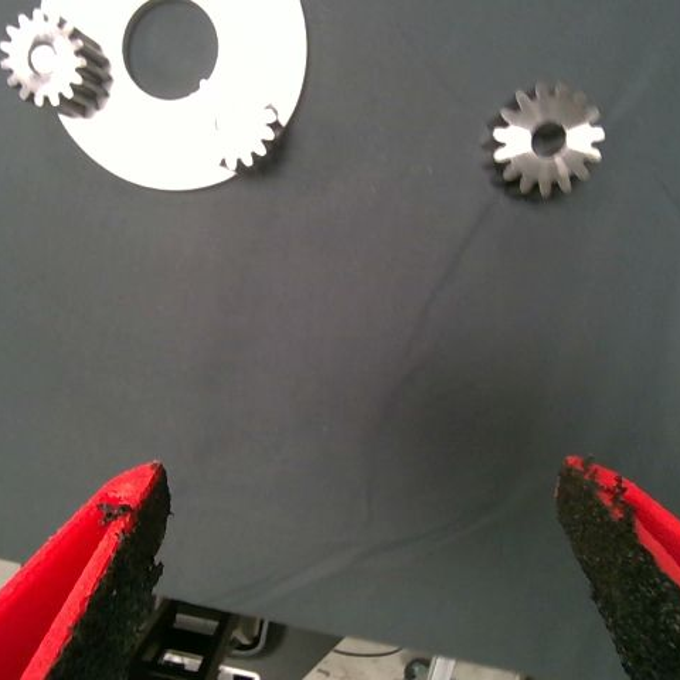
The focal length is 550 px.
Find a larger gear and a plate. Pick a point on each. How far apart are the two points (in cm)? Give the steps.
Larger gear: at (546, 139), depth ≈ 25.9 cm
Plate: at (186, 142), depth ≈ 27.8 cm
Gap in the image plane ≈ 17.7 cm
Depth gap = 27.8 − 25.9 = 1.9 cm
Distance = √(gap in the image plane² + depth gap²) = √(17.7² + 1.9²) = 17.8 cm
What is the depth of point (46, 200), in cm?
29.2
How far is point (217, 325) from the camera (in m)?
0.299
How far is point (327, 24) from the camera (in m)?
0.272
